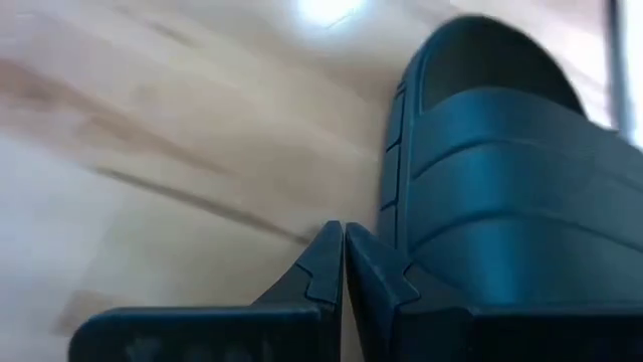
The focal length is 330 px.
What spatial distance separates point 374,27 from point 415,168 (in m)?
0.07

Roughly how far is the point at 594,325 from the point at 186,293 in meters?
0.10

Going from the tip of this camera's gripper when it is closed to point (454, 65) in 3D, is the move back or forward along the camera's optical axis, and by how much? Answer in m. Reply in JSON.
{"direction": "forward", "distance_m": 0.027}

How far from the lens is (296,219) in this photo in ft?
0.38

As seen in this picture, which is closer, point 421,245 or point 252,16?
point 421,245

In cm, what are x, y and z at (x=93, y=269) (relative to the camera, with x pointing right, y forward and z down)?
(-6.6, 9.5, 2.6)

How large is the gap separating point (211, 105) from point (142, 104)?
2.3 cm

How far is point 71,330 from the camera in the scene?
0.293 feet

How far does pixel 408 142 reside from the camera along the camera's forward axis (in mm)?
122

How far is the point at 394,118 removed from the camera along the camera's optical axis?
0.434 feet

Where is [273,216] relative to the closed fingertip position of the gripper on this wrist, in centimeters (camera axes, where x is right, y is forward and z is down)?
(-2.7, 0.4, -0.6)

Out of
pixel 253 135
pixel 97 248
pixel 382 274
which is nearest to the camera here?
pixel 382 274

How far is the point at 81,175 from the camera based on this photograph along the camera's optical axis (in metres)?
0.10

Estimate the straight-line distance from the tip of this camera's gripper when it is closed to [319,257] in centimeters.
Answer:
3.4

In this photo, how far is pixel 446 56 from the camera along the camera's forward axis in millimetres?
136

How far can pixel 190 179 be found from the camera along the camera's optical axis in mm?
109

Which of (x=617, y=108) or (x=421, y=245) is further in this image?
(x=617, y=108)

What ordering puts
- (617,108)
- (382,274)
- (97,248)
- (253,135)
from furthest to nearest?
(617,108)
(253,135)
(97,248)
(382,274)

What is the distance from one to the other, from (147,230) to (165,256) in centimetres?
1.0

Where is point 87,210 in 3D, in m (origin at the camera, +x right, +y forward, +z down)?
(-0.071, 0.099, 0.009)

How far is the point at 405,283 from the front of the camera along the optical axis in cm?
6.6

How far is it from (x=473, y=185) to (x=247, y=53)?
0.10 metres

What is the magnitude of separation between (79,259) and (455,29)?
16.3cm

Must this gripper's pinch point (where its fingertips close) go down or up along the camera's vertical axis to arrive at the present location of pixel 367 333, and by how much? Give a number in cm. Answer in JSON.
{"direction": "down", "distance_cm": 1.9}

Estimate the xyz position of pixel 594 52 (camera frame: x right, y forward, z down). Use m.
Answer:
(0.165, 0.195, -0.077)

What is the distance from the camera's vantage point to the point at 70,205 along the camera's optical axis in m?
0.10
